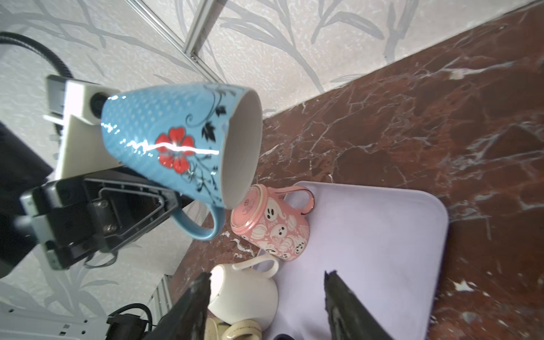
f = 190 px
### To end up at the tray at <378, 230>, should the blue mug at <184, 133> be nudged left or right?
Right.

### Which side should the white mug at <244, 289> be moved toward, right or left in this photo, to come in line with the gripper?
Right.

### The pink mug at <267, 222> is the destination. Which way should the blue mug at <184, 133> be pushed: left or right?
Right.

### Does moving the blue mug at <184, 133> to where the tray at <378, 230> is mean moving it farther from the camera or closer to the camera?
Farther.

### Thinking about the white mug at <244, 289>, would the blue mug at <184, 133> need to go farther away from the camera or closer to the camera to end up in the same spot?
Farther.

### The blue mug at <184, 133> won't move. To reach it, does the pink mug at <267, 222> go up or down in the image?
Up.

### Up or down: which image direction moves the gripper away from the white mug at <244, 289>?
Up.

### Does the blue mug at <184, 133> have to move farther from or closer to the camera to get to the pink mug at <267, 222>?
Farther.

